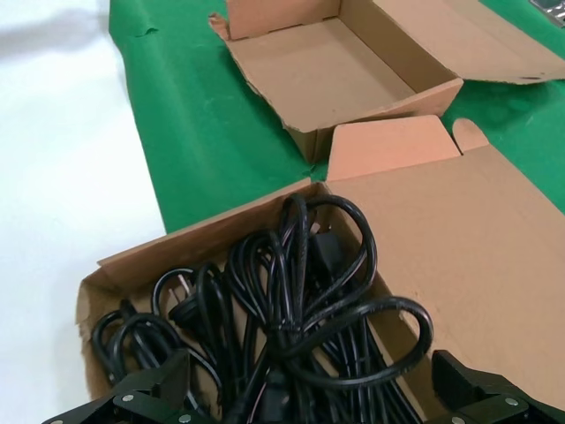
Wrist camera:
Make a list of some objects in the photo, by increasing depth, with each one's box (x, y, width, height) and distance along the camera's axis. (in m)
black power cable: [93, 194, 340, 230], 0.208 m
brown cardboard box: [77, 116, 488, 302], 0.285 m
brown cardboard box: [210, 0, 355, 162], 0.453 m

